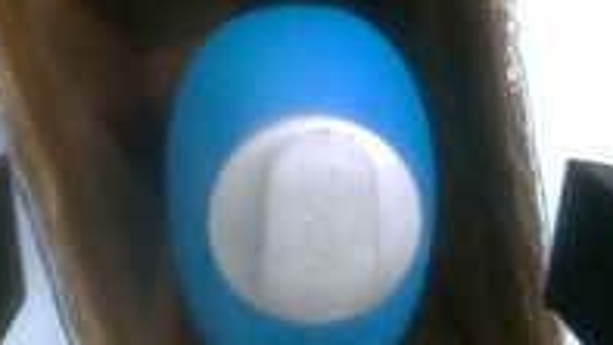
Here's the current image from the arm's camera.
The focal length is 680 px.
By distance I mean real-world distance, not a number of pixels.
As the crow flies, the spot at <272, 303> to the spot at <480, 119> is 7 cm.
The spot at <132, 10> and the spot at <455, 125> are 16 cm apart.
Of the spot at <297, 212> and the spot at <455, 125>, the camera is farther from the spot at <455, 125>.
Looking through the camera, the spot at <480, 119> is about 15 cm away.
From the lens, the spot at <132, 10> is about 28 cm away.
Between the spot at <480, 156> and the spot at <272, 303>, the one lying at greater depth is the spot at <480, 156>.
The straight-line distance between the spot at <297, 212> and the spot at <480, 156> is 7 cm.
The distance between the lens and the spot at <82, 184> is 15 cm.
